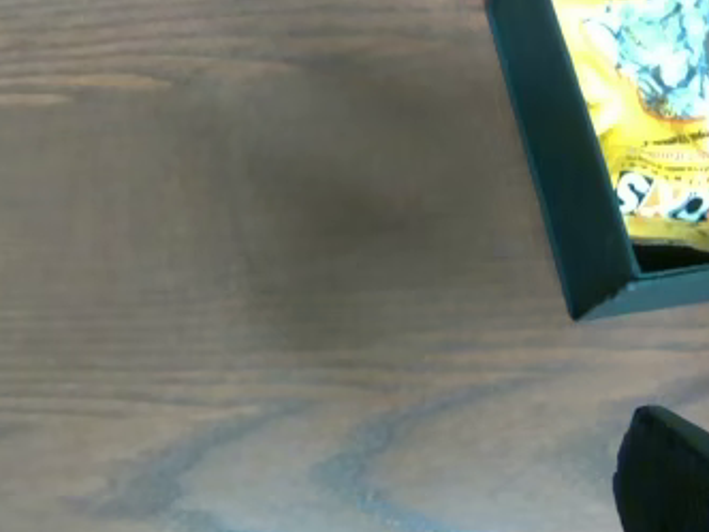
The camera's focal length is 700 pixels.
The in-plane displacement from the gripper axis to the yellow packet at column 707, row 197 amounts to 184 millimetres right and 62 millimetres down.
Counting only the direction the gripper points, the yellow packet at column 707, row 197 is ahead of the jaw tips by 204 millimetres.
